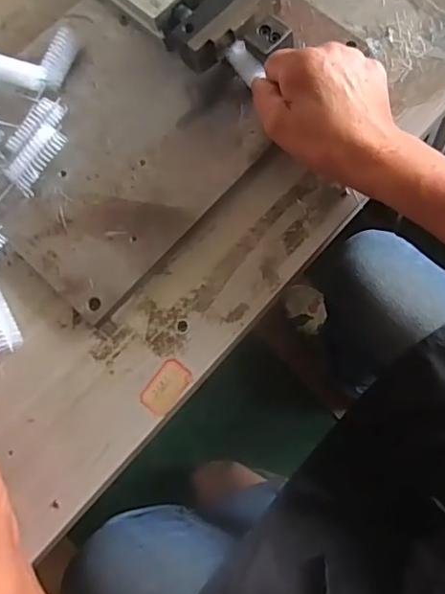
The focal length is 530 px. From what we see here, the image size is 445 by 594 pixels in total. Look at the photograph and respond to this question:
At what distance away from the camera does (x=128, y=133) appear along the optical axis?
0.445 m

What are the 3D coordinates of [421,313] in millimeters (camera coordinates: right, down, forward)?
(196, 17, 499)

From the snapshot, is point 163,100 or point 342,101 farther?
point 163,100

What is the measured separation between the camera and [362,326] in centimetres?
55.2

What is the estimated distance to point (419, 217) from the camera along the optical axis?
339 millimetres

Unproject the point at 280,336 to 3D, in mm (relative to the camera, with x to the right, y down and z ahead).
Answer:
(118, 75, 1035)

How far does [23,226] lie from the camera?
0.441 m

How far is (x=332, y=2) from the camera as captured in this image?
0.447 meters

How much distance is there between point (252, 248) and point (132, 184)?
4.28 inches

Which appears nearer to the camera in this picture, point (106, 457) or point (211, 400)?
point (106, 457)

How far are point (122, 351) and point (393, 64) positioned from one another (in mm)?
320

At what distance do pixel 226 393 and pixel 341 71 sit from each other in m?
0.856

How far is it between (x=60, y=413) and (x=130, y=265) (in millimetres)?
116

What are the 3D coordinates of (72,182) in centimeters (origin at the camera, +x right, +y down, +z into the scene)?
(-11.6, -9.2, 44.0)

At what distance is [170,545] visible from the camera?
22.35 inches

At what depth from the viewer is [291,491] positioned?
0.569m

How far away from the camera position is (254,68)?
0.405 metres

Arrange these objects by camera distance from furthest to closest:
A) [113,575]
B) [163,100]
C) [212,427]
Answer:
[212,427] > [113,575] > [163,100]

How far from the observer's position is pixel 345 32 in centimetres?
42.5

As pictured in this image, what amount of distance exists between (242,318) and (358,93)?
182 mm

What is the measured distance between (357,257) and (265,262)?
0.582 feet

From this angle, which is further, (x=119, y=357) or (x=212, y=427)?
(x=212, y=427)

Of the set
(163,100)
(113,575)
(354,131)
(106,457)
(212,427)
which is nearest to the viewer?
(354,131)
